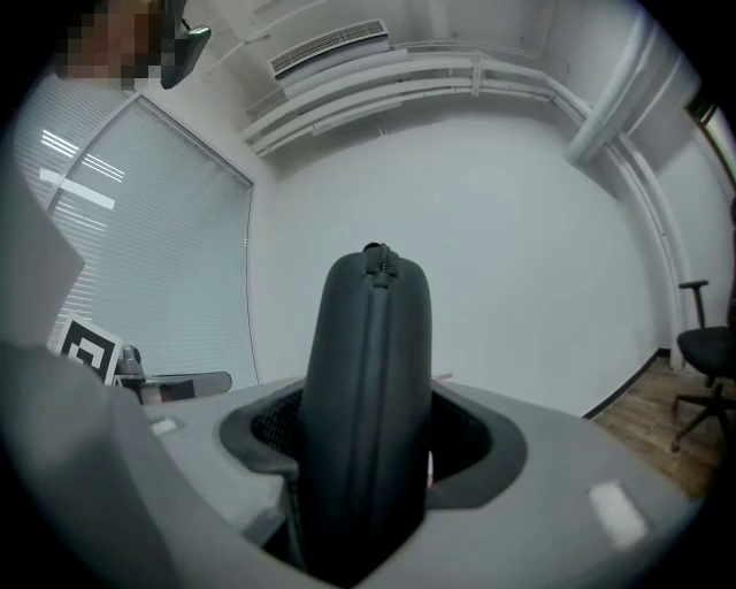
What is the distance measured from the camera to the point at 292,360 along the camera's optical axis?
108.7 cm

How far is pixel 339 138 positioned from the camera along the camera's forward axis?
1.314 meters

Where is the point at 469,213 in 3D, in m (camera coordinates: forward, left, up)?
(0.934, -0.616, 0.499)

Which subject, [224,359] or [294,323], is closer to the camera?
[224,359]

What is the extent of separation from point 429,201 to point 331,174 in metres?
0.834

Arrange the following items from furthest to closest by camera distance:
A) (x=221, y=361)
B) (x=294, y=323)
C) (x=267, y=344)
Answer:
(x=294, y=323) > (x=267, y=344) > (x=221, y=361)

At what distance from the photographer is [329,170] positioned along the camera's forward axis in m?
1.261

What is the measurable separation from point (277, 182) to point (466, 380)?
84.47 inches

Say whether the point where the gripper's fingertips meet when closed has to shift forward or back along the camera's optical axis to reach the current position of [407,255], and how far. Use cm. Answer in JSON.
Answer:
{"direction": "forward", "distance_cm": 88.6}

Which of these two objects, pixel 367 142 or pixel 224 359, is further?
pixel 367 142

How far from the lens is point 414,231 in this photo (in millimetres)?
1005

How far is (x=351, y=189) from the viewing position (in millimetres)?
1170

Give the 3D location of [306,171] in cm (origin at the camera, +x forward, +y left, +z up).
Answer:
(133.1, 57.4, 110.3)

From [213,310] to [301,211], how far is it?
961 millimetres

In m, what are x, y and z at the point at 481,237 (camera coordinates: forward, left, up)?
(0.899, -0.657, 0.333)

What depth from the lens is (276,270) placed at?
3.983ft

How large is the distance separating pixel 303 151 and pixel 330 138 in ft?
1.016

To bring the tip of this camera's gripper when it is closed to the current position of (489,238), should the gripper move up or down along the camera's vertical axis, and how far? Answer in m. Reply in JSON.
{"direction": "up", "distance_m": 0.380}

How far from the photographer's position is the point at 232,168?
34.18 inches

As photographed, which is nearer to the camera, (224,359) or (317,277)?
(224,359)

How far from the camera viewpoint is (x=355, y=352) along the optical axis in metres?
0.073

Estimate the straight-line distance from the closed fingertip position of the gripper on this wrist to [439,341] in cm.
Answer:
88.8

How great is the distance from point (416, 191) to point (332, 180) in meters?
0.678

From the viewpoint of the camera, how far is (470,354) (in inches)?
32.62

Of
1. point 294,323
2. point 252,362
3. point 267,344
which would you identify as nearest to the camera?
point 252,362

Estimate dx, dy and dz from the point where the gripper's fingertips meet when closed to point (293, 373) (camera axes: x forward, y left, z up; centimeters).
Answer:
(96.5, 51.3, -48.9)

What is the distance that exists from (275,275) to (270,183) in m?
0.878
